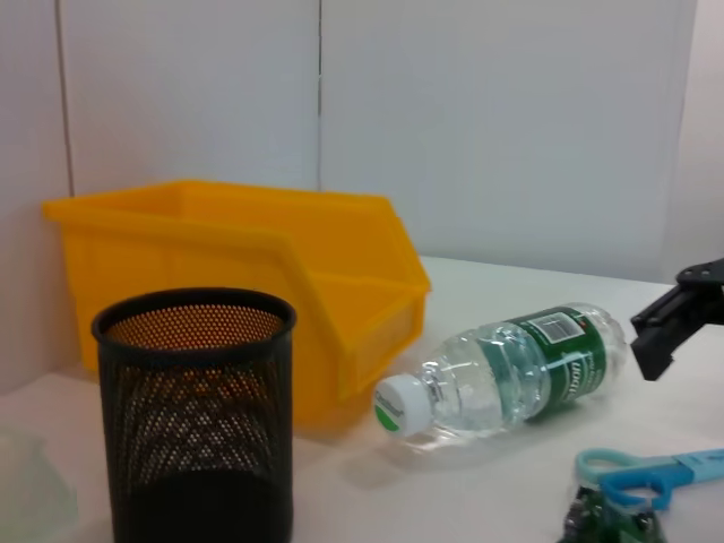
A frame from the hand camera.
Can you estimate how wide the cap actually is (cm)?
3.1 centimetres

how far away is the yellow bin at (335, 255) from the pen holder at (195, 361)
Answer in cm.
26.0 centimetres

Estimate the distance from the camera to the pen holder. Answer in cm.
25.3 centimetres

